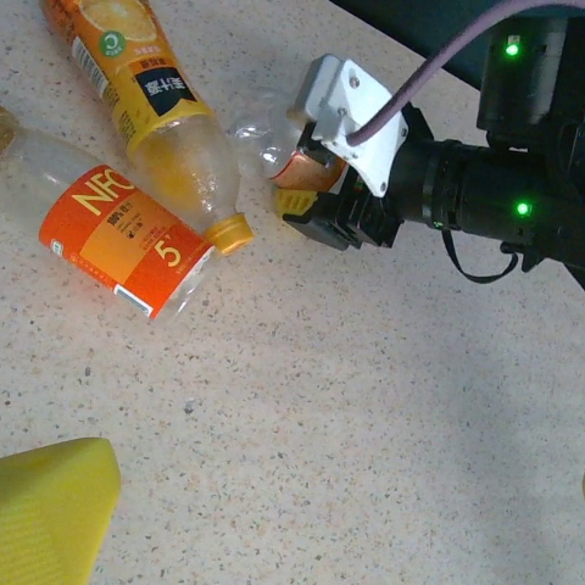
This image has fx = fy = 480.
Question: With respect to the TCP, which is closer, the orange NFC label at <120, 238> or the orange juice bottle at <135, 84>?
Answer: That's the orange NFC label.

